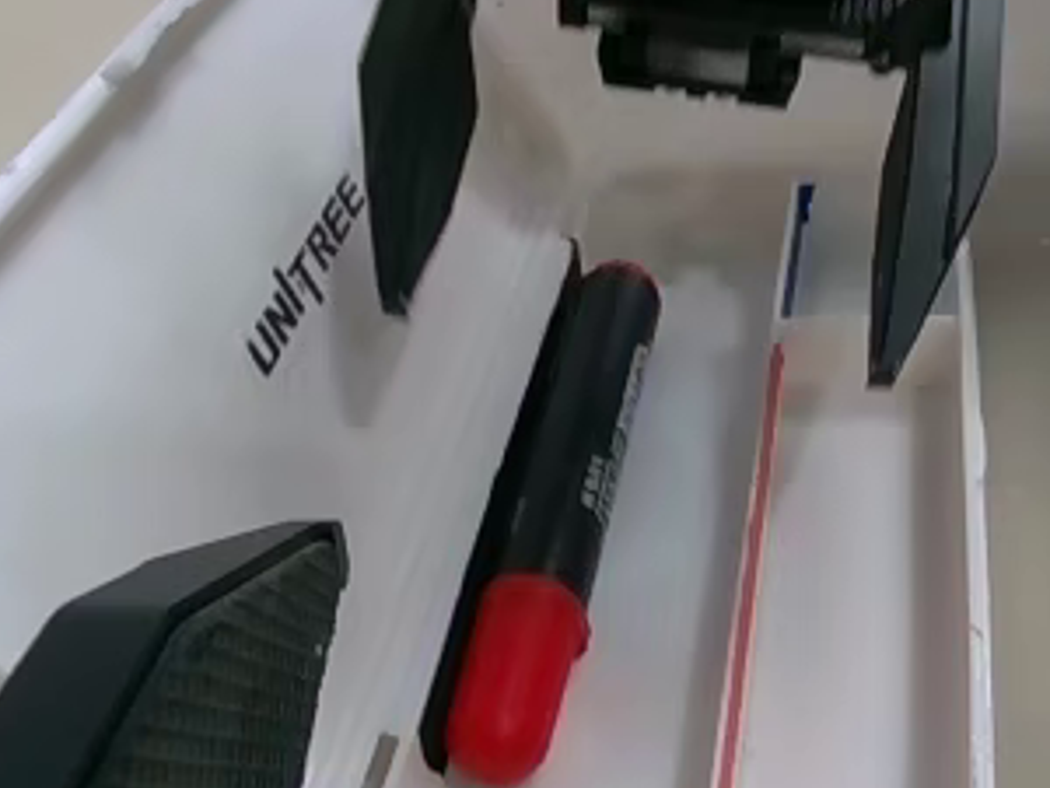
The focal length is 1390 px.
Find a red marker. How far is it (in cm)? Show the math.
Position in the image: (530, 639)
Edge pixels: (517, 512), (604, 537)
Apparent span = sqrt((604 - 517)**2 + (537 - 512)**2) = 91 px
Actual span ~ 1.6 cm
Distance = focal length * actual span / apparent span = 1390 * 1.6 / 91 = 24.4 cm
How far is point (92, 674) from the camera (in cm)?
7.1
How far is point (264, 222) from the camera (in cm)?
21.9
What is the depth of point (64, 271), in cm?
18.3
